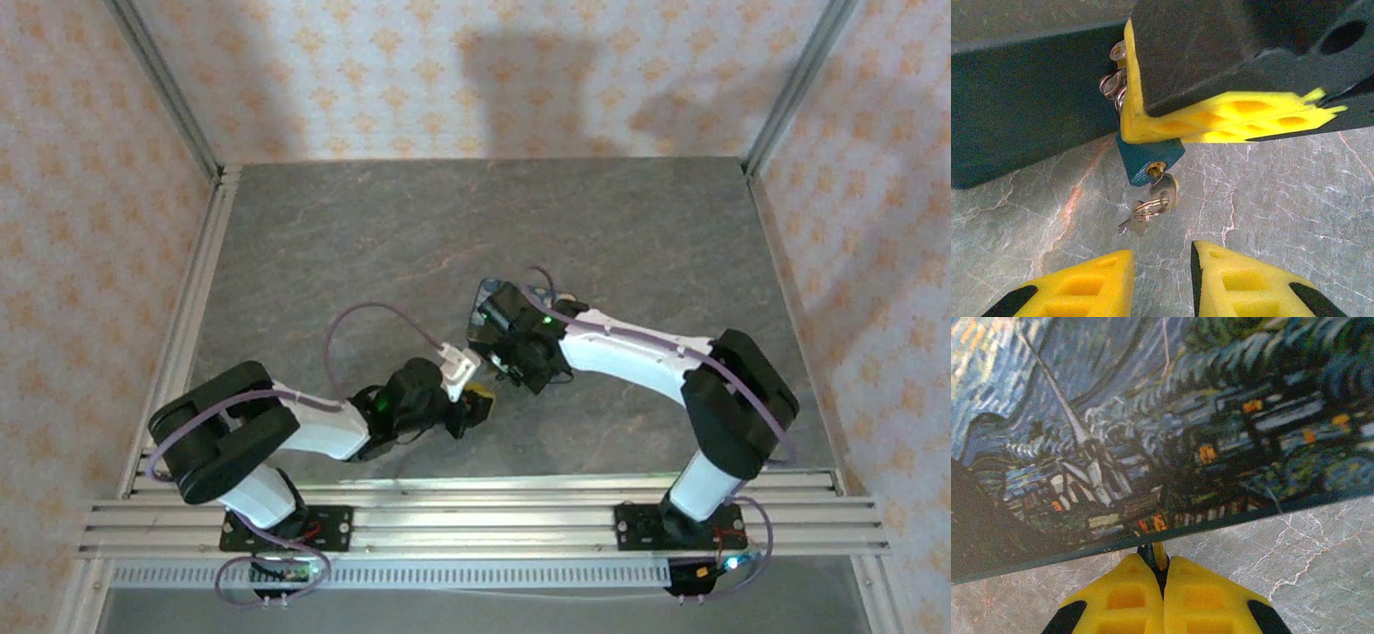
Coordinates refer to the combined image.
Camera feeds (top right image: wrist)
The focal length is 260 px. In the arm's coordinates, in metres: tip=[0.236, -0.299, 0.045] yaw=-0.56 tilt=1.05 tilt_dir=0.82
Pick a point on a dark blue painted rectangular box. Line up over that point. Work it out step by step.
Dark blue painted rectangular box: pixel (1024, 112)
Where the gripper would land: (1140, 271)
Gap right in the picture ≈ -0.056 m
Gap up in the picture ≈ 0.044 m
Picture right, in the arm's axes = (cos(yaw), sin(yaw)) = (cos(-0.56), sin(-0.56)) = (0.847, -0.531)
Picture up, in the arm's axes = (-sin(yaw), cos(yaw)) = (0.531, 0.847)
Move = gap right · picture right + gap up · picture up = -0.056 · (0.847, -0.531) + 0.044 · (0.531, 0.847) = (-0.024, 0.067) m
New position = tip + move = (0.236, -0.299) + (-0.024, 0.067) = (0.212, -0.232) m
Distance to move = √((-0.024)² + 0.067²) = 0.071 m
Lined up to begin with (within 0.02 m)? 0.071 ≥ 0.02, so no
